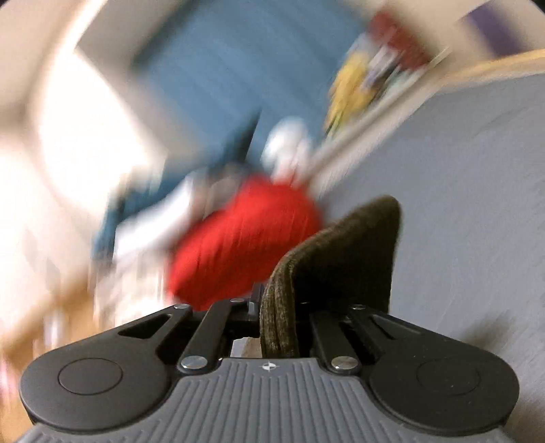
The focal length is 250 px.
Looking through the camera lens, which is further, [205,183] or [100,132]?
[100,132]

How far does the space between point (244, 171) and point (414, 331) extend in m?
0.883

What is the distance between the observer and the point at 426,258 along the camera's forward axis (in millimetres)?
348

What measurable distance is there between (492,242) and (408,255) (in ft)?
0.515

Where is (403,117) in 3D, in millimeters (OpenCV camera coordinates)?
(641, -559, 1046)

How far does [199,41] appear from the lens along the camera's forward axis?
1553 millimetres

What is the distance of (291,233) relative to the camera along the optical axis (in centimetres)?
69.8

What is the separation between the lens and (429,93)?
1004 millimetres

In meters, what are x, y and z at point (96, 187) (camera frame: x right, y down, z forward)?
(-1.202, -0.300, 1.411)

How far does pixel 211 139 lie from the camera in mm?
1829

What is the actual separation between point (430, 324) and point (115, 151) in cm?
171.6

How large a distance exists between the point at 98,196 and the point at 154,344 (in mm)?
1812

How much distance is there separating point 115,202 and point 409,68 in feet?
5.571

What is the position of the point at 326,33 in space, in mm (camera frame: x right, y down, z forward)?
(404, -1516, 1488)

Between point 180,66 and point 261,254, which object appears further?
point 180,66

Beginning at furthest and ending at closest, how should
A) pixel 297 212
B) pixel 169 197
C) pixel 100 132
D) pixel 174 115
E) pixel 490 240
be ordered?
pixel 174 115
pixel 100 132
pixel 169 197
pixel 297 212
pixel 490 240

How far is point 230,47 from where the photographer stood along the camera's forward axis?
1.565m

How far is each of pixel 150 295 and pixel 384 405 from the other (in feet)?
3.454

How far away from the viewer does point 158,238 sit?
904 millimetres

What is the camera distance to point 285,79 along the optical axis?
163.3 cm

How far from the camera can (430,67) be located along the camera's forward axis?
3.115 feet

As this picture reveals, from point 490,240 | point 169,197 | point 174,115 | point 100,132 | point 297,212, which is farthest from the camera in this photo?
point 174,115

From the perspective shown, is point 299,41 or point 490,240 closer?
point 490,240
